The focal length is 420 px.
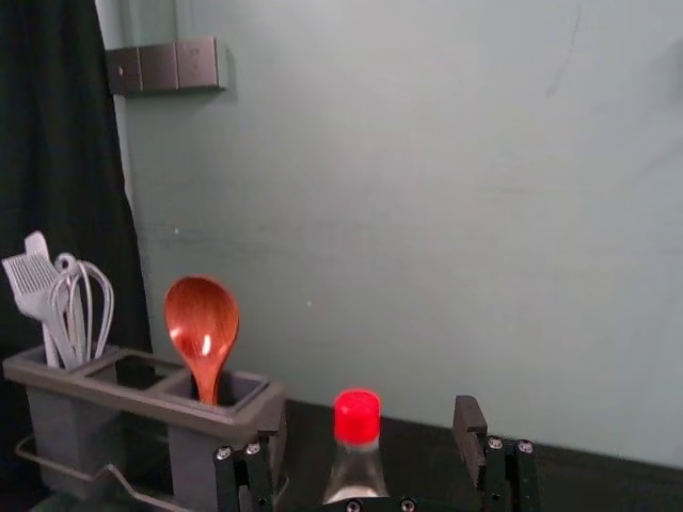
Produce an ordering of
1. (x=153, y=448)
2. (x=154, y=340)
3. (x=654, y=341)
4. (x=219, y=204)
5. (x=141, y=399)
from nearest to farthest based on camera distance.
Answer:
(x=141, y=399)
(x=153, y=448)
(x=654, y=341)
(x=219, y=204)
(x=154, y=340)

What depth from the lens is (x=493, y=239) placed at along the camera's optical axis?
74.7 centimetres

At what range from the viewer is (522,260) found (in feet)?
2.427

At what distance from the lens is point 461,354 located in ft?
2.653

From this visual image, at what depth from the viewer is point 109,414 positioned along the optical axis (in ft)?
1.189

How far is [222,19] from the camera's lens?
0.808 meters

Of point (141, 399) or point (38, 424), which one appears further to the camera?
point (38, 424)

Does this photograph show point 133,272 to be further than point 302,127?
Yes

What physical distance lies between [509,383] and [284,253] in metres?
0.509

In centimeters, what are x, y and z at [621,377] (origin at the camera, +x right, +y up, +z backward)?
(49.3, -21.1, -73.1)

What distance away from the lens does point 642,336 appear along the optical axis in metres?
0.707

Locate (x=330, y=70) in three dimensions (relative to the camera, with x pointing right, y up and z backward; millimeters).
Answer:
(-19, 343, -770)

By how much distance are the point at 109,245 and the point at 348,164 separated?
0.560m

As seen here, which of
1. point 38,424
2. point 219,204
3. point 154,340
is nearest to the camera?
point 38,424

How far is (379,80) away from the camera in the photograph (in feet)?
2.457

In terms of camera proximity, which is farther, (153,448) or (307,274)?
(307,274)

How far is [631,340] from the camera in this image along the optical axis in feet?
2.340

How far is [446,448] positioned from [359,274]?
405 mm

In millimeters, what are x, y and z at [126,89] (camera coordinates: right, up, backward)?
(-440, 346, -857)

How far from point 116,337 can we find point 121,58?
603mm

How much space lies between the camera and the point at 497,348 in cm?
78.5

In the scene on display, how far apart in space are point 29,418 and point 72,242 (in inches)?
17.79

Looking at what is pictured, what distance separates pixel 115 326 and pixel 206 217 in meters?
0.333
